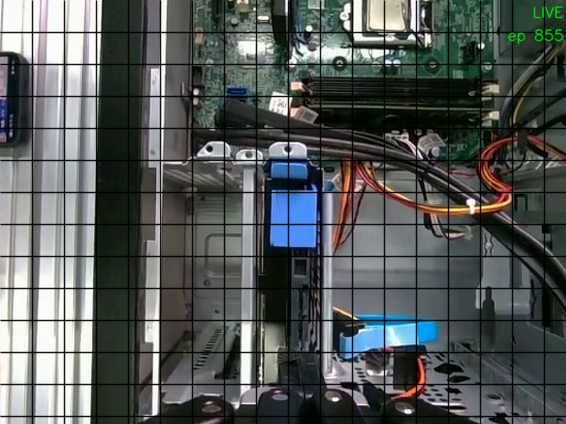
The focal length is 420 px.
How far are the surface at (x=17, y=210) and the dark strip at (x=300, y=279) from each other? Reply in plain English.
It comes to 282 millimetres.
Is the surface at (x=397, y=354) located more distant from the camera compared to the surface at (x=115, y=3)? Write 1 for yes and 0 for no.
1
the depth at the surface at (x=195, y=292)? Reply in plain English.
340 millimetres, roughly.
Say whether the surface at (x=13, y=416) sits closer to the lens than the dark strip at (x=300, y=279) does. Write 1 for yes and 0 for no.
0
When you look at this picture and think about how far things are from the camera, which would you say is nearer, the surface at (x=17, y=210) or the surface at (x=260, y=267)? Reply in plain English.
The surface at (x=260, y=267) is in front.
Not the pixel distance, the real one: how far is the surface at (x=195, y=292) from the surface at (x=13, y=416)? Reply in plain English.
That's roughly 188 millimetres.
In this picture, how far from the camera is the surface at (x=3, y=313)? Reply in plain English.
The surface at (x=3, y=313) sits about 345 millimetres away.
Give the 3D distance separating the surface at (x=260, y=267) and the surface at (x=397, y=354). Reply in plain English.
The distance is about 80 millimetres.
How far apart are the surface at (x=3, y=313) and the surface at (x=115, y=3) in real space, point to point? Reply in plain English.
About 296 millimetres.
